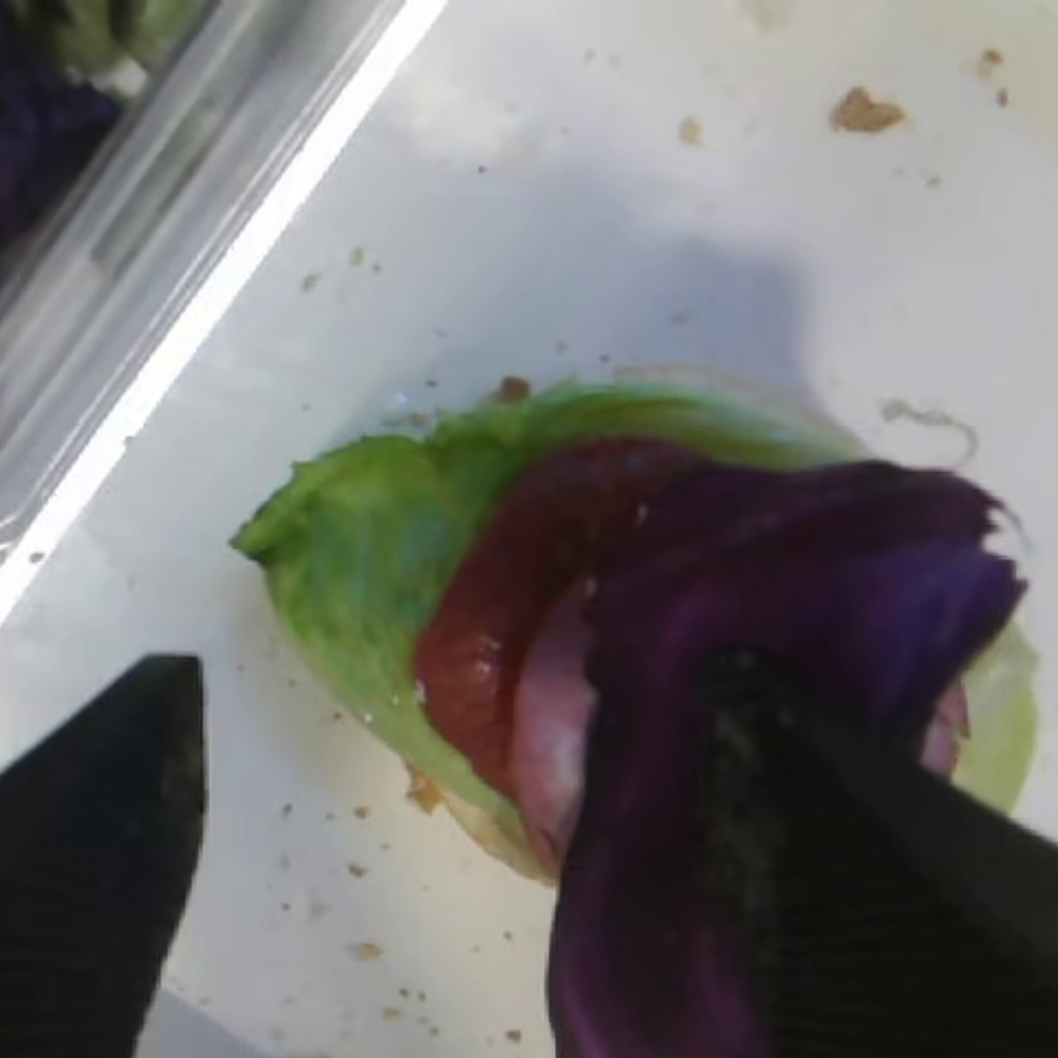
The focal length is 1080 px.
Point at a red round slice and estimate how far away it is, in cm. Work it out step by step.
Position in the image: (578, 501)
Edge pixels: (452, 744), (623, 438)
Size in pixels = √((623 - 452)² + (744 - 438)²) = 351 px
True size ≈ 5.3 cm
Distance = focal length × true size / size in pixels = 1080 × 5.3 / 351 = 16.3 cm
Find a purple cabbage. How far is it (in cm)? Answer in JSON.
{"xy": [851, 574], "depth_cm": 11.8}
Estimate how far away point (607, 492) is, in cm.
15.7
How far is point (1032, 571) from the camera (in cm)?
18.8
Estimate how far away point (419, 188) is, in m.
0.174
